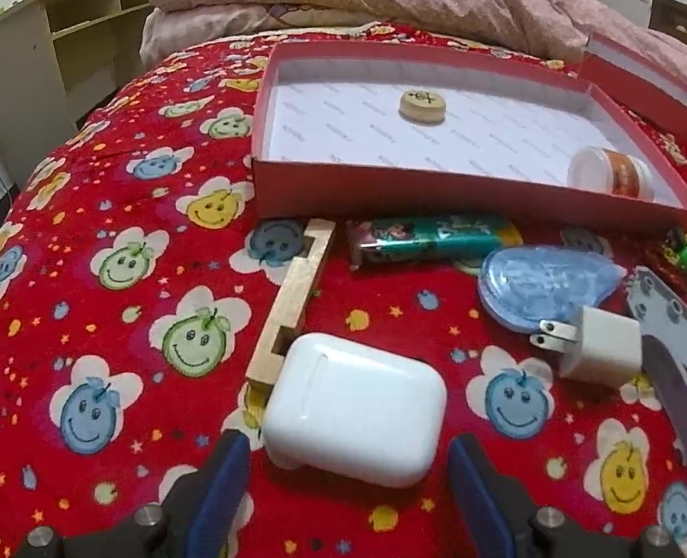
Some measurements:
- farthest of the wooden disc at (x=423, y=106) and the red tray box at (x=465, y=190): the wooden disc
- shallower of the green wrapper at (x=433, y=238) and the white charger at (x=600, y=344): the white charger
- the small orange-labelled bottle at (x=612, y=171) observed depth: 17.0cm
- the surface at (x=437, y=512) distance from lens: 10.8cm
